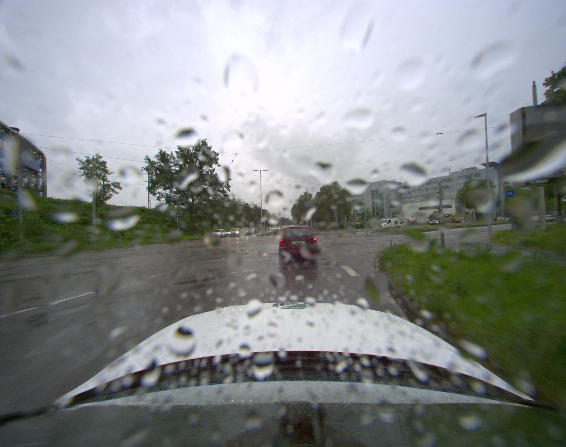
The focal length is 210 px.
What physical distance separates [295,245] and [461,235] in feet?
57.5

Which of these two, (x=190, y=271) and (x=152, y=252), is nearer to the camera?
(x=190, y=271)

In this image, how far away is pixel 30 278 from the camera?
736 cm

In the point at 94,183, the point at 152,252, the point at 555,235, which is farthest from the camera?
the point at 94,183

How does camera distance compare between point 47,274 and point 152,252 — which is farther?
point 152,252

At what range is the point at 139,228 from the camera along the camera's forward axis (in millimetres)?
34372

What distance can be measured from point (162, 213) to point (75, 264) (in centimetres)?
4323

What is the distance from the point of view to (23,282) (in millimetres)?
6685

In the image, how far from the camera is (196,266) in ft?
27.5

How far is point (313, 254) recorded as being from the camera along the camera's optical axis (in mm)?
8272

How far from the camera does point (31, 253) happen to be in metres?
17.8

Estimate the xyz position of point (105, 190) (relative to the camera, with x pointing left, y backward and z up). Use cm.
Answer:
(2537, -2955, 434)

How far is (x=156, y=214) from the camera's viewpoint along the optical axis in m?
46.5

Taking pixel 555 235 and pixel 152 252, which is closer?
pixel 555 235

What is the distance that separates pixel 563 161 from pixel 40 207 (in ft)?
135

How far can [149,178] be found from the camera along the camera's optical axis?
47301mm

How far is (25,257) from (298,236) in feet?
69.1

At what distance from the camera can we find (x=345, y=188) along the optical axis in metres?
68.2

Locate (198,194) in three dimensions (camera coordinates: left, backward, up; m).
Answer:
(20.49, -49.06, 6.33)

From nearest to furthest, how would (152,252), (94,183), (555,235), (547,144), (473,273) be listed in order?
(473,273), (547,144), (555,235), (152,252), (94,183)

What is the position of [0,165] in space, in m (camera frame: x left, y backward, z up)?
(68.03, -50.39, 13.38)

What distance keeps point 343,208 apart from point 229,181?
122 ft

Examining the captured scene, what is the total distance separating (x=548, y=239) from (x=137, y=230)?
42843mm
